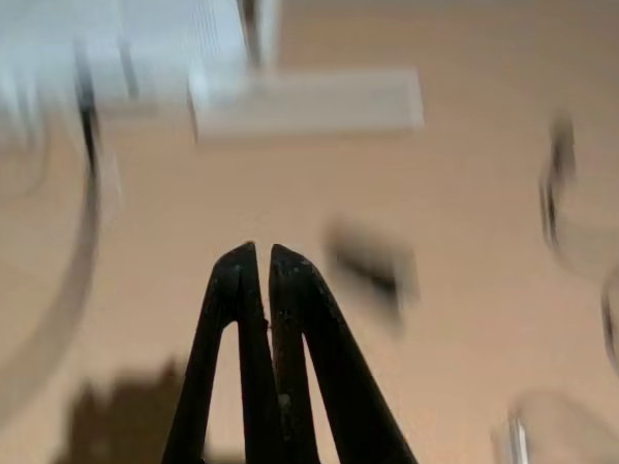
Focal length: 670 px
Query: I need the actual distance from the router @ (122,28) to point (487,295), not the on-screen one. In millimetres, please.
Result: 313 mm
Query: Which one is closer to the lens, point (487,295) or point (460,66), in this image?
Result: Point (487,295)
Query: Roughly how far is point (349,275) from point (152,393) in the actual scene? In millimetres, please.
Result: 159 mm
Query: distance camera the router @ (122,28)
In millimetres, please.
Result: 474 mm
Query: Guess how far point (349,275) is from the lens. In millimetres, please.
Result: 474 mm
